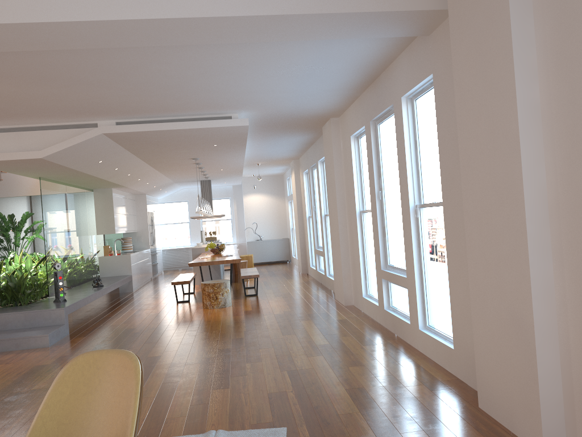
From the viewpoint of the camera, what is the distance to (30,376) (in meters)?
4.78

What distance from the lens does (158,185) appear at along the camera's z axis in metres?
12.7

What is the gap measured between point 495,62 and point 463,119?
0.48m

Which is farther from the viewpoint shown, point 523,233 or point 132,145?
point 132,145

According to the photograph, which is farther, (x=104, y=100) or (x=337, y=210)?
(x=337, y=210)

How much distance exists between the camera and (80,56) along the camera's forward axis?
398 centimetres

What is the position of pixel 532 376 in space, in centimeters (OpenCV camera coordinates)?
(125, 82, 260)

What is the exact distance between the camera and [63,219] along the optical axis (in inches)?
349

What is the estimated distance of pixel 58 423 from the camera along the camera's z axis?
89.2 inches

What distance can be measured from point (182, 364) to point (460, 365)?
8.32ft

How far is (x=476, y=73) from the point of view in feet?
9.69

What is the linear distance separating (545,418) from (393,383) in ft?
4.54

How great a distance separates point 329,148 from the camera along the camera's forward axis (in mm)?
7509

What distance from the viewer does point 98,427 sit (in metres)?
2.23

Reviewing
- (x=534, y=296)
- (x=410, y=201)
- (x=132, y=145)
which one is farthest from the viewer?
(x=132, y=145)

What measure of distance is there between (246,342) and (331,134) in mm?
3299

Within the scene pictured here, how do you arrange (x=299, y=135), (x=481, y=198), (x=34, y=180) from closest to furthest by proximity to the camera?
(x=481, y=198)
(x=299, y=135)
(x=34, y=180)

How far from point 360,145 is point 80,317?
511cm

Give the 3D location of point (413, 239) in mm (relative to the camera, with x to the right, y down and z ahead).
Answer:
(1120, 190, 4608)

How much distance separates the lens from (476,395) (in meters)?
3.45

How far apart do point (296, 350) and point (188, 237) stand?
11.7 meters

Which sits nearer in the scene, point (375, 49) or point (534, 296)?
point (534, 296)

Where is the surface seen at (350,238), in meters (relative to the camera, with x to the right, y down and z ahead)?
(0.84, 0.28, 7.13)
